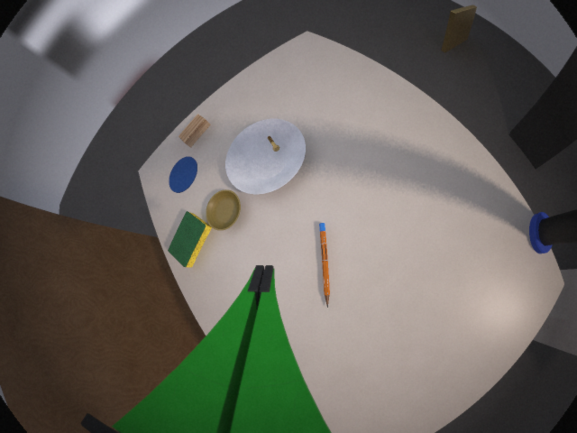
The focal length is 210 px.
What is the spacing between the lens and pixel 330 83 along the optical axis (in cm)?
43.2

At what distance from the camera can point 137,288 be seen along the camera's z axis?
0.601 m

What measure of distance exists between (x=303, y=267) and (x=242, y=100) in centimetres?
44.3

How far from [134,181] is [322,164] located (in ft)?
7.906

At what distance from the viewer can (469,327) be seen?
0.247 meters

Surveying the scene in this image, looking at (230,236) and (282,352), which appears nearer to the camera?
(282,352)

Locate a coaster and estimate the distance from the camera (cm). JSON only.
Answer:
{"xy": [183, 174], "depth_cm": 48.7}

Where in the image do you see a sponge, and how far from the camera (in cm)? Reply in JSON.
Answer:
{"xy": [188, 239], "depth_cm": 41.0}

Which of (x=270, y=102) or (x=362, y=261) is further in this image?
(x=270, y=102)

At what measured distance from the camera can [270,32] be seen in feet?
6.313

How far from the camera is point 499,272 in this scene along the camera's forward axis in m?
0.248

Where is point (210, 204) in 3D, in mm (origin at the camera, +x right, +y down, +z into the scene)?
(-166, -26, 428)

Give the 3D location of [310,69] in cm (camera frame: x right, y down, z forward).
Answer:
(5.8, -38.8, 46.0)

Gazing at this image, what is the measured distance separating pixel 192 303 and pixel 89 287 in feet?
1.297

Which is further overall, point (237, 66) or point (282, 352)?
point (237, 66)

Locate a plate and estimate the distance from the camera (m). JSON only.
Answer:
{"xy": [260, 157], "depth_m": 0.430}

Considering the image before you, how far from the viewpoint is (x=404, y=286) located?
1.005 ft

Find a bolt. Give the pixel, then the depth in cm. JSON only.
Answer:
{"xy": [273, 144], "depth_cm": 41.6}

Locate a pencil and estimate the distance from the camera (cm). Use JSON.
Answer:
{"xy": [325, 262], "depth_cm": 34.5}

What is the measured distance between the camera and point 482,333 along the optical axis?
233 millimetres

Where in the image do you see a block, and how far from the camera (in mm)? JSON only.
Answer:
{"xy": [194, 130], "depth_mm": 479}

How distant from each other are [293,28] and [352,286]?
2.833m

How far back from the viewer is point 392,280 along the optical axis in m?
0.314
